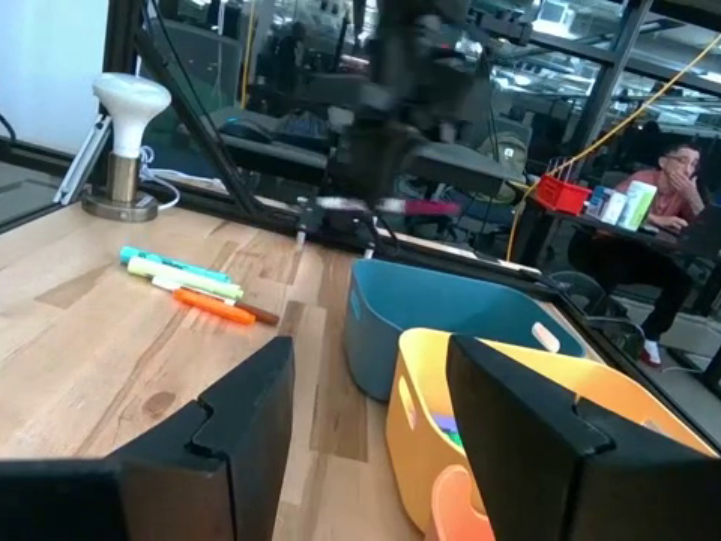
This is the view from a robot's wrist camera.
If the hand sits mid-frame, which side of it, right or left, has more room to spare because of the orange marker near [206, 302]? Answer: Right
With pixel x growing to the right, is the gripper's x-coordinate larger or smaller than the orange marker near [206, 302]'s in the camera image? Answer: Larger
